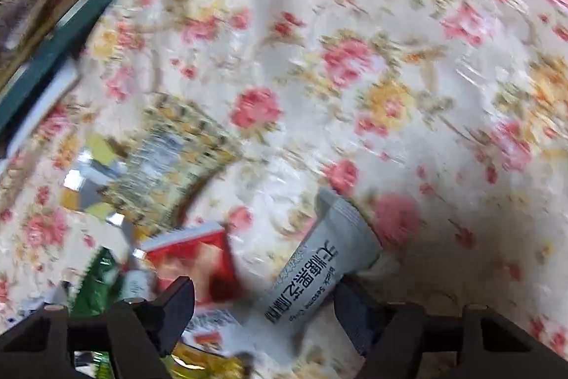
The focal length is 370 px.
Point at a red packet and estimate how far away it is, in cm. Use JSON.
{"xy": [197, 253], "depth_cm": 18.0}
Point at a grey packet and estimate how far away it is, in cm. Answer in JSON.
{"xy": [340, 246], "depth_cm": 14.2}
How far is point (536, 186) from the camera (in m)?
0.137
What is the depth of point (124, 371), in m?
0.060
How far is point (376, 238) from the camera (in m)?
0.160
